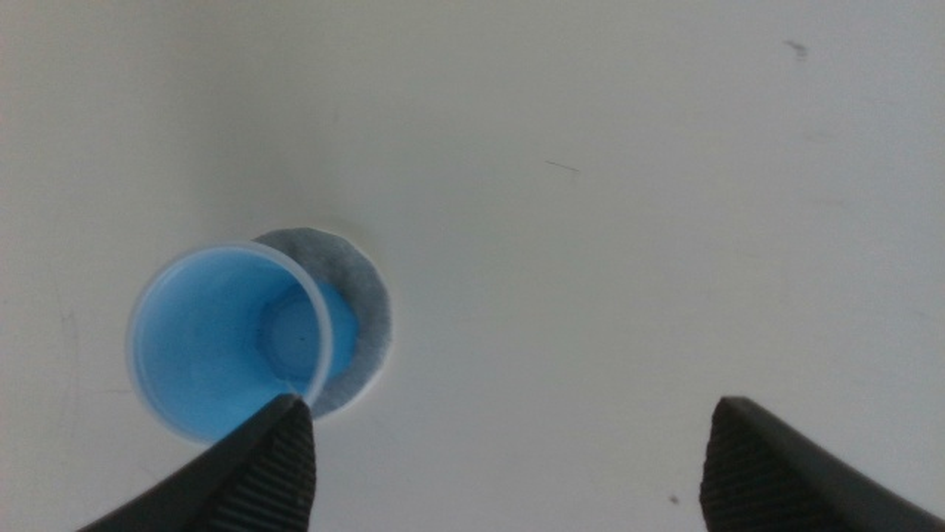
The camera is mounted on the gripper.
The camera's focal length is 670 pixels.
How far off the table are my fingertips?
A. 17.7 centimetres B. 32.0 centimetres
A
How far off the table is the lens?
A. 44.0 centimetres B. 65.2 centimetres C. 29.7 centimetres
C
